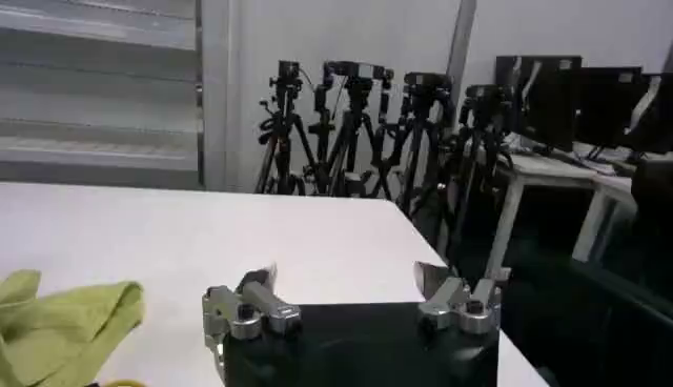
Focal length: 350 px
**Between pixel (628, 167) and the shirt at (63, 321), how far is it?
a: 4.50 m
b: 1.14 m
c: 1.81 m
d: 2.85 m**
c: 1.81 m

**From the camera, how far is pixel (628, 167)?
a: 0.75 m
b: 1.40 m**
b: 1.40 m

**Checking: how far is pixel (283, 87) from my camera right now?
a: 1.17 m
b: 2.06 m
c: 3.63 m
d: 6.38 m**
a: 1.17 m

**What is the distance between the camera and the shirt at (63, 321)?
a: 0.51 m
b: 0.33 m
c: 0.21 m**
b: 0.33 m

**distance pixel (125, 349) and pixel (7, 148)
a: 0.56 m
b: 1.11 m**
b: 1.11 m

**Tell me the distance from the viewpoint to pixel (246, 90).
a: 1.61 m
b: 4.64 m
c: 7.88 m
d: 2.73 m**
a: 1.61 m

